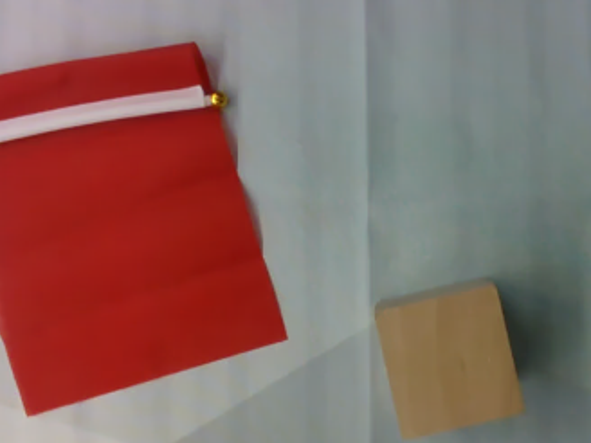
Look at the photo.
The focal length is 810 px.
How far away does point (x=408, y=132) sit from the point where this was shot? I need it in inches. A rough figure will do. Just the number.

17

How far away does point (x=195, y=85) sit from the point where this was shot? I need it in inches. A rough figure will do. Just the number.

17

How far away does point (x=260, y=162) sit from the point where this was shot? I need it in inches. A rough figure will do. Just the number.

17

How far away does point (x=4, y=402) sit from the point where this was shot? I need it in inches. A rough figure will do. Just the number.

17

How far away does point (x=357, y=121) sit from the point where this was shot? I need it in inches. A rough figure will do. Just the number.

17

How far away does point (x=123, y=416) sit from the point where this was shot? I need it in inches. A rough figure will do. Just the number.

17

